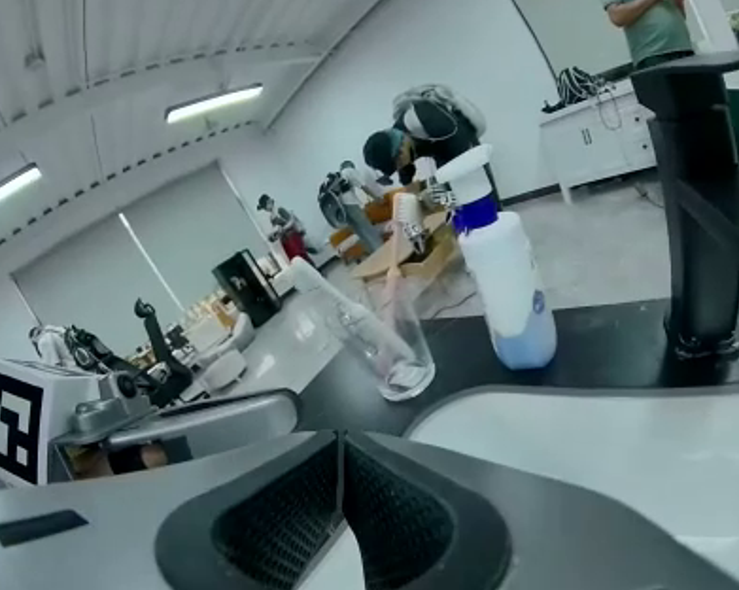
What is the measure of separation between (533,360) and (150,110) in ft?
12.34

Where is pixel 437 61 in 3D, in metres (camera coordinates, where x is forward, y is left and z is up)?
(2.572, -0.792, 2.526)

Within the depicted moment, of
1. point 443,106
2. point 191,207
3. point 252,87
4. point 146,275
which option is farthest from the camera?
point 191,207

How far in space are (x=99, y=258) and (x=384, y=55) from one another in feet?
14.68

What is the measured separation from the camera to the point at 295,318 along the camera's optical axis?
3.44 meters

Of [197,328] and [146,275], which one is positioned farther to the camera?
[146,275]

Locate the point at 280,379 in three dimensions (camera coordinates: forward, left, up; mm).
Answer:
(2274, 739, -714)

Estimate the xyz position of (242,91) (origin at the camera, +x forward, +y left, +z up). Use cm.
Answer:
(249.1, 132.1, 220.0)

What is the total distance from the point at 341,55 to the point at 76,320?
4.90 m

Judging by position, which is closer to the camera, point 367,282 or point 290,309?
point 367,282

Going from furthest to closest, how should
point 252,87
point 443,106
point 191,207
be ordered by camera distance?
point 191,207 > point 252,87 > point 443,106

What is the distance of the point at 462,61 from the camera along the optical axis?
2453 mm

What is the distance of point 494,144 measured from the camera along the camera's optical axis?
2.80 m

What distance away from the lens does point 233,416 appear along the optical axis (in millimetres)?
133

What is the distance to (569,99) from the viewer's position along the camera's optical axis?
72.35 inches

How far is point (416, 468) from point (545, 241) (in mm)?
2353

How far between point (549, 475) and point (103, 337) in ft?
14.69

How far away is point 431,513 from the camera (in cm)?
7.2

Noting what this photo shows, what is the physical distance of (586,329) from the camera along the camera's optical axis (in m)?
0.22

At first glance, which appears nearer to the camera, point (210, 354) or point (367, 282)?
point (367, 282)

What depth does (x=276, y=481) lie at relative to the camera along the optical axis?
0.237 feet

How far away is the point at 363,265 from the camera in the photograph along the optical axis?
2.07 meters

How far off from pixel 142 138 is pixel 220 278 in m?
2.11
